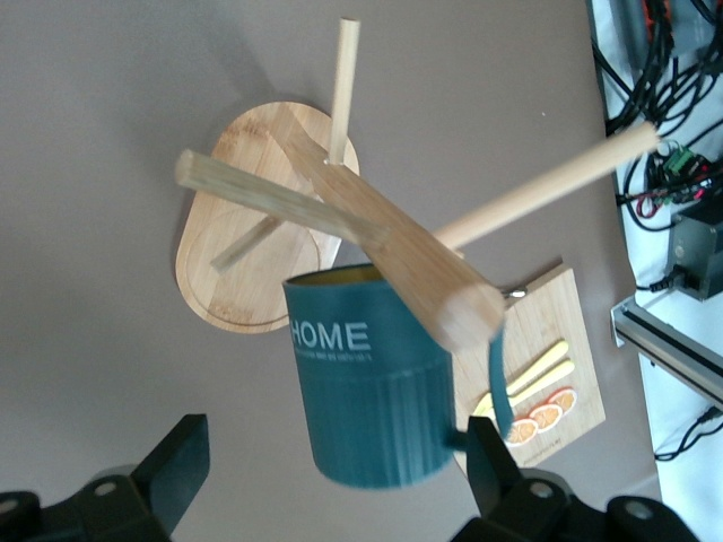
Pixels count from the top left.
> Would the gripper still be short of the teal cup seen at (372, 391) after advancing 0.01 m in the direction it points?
Yes.
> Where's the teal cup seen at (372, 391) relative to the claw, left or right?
Right.
